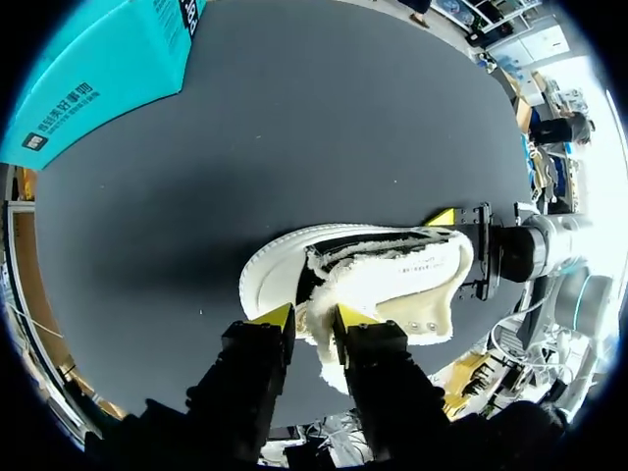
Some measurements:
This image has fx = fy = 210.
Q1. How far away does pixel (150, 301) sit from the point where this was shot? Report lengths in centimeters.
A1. Approx. 16.6 cm

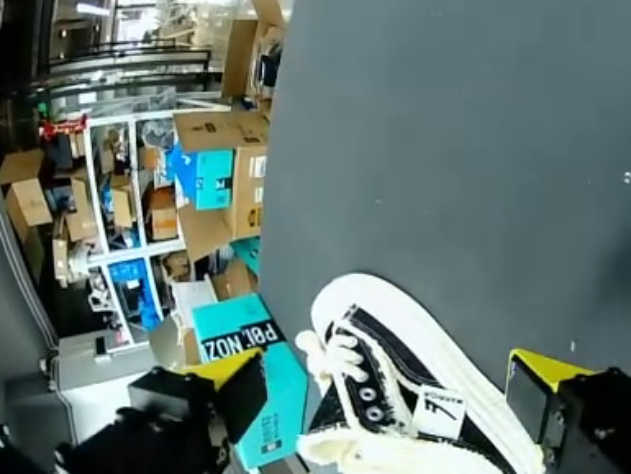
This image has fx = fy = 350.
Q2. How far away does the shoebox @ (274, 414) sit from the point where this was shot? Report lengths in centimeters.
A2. Approx. 56.2 cm

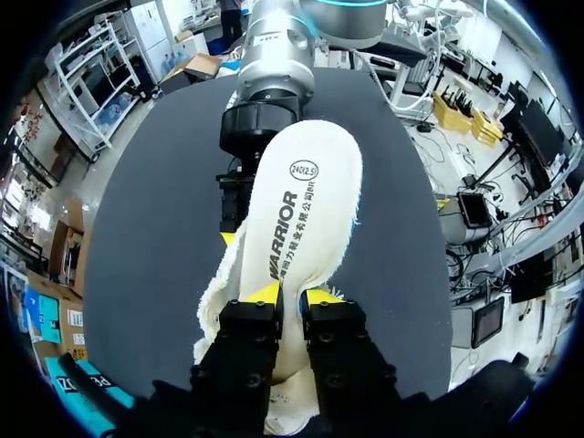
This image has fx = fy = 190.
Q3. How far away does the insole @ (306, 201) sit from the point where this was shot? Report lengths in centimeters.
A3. Approx. 9.1 cm

